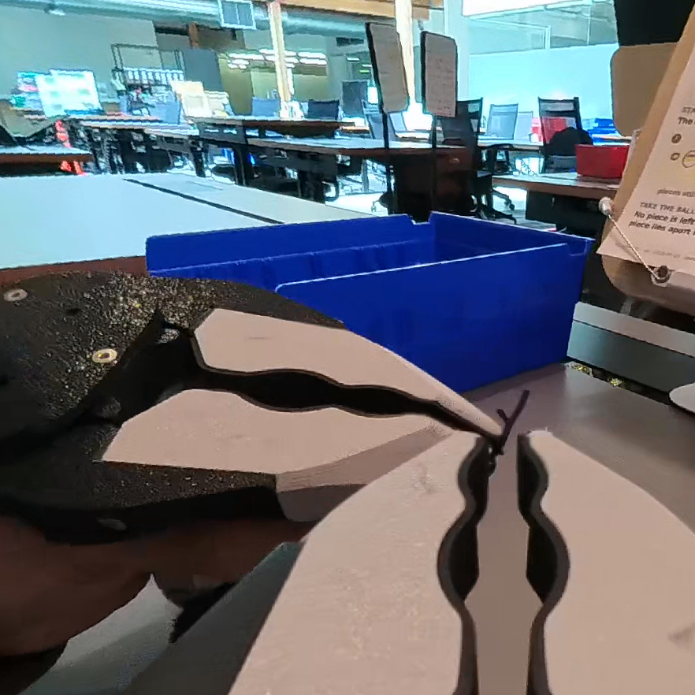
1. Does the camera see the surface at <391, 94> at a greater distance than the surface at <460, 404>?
yes
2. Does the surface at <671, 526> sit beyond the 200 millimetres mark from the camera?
no
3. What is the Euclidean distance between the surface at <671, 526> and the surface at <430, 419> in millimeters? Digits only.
81
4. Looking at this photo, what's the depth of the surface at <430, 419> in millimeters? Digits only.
162
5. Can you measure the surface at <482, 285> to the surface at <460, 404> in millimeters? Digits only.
307
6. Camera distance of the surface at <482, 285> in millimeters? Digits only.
462
